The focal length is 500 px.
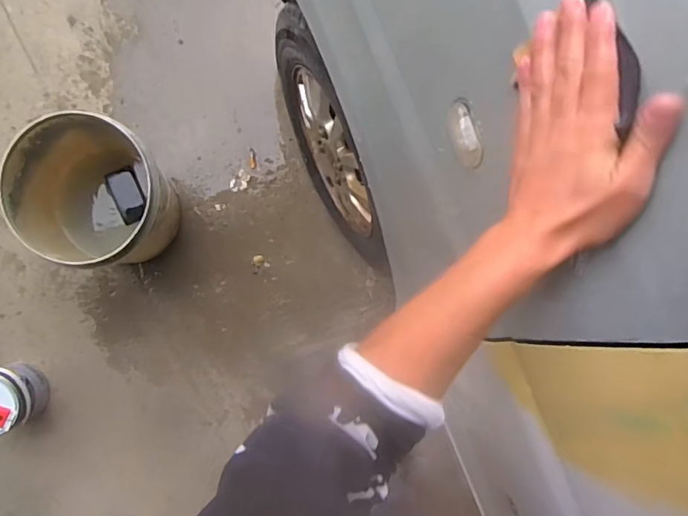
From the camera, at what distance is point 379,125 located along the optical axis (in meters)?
0.637

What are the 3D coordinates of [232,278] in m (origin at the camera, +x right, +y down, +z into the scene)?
(-0.311, 0.061, 1.346)

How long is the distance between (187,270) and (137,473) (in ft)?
1.969

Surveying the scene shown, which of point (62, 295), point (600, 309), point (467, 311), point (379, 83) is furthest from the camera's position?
point (62, 295)

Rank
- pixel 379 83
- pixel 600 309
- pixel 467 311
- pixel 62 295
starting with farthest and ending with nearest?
pixel 62 295
pixel 379 83
pixel 600 309
pixel 467 311

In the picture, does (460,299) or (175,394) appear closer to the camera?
(460,299)

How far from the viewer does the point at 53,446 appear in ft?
4.198

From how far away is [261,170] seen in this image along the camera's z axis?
136.9 cm

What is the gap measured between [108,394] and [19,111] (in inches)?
31.76

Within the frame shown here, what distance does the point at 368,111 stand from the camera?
651 millimetres

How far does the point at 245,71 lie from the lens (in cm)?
135.6

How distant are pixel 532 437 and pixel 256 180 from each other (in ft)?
3.345

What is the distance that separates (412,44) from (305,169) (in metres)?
0.866

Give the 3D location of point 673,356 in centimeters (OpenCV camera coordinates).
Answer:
(22.6, 7.0, 35.8)

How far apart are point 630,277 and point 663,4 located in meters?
0.169

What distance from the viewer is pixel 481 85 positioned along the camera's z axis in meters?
0.451

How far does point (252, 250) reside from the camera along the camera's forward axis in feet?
4.431

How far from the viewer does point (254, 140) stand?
1364 mm

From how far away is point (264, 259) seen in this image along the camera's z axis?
135.0 cm

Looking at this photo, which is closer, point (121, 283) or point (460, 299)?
point (460, 299)

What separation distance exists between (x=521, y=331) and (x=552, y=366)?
0.044 meters

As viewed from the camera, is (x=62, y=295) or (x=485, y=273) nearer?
(x=485, y=273)

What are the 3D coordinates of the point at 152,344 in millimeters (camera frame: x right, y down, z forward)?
(-541, 246, 1336)
